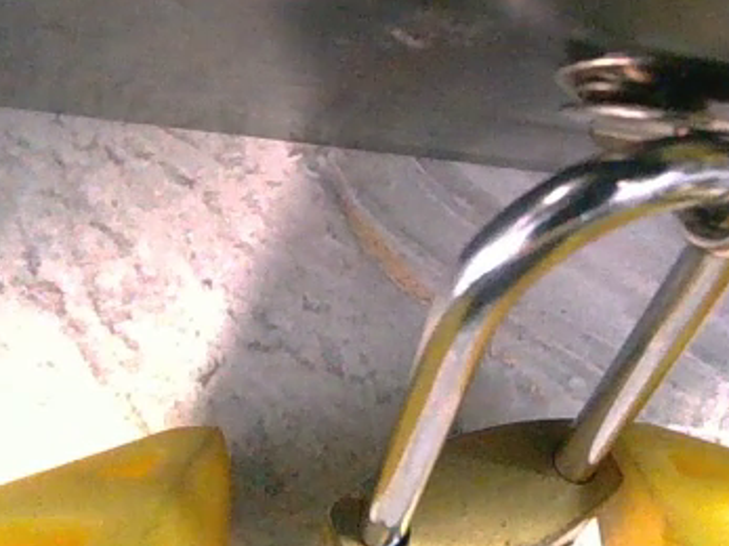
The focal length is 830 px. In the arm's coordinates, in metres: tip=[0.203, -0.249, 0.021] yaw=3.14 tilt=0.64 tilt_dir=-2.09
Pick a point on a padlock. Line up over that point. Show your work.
Padlock: at (456, 536)
Going straight down, the gripper lands at: (404, 468)
Offset right in the picture ≈ 0.002 m
Offset up in the picture ≈ -0.004 m
Picture right, in the arm's axes = (cos(yaw), sin(yaw)) = (cos(3.14), sin(3.14)) = (-1.000, 0.002)
Picture up, in the arm's axes = (-sin(yaw), cos(yaw)) = (-0.002, -1.000)
Move = offset right · picture right + offset up · picture up = 0.002 · (-1.000, 0.002) + (-0.004) · (-0.002, -1.000) = (-0.002, 0.004) m
Target = tip + move = (0.203, -0.249) + (-0.002, 0.004) = (0.201, -0.245) m
Distance to move = √((-0.002)² + 0.004²) = 0.004 m
Lined up already (within 0.02 m)? 0.004 < 0.02, so yes
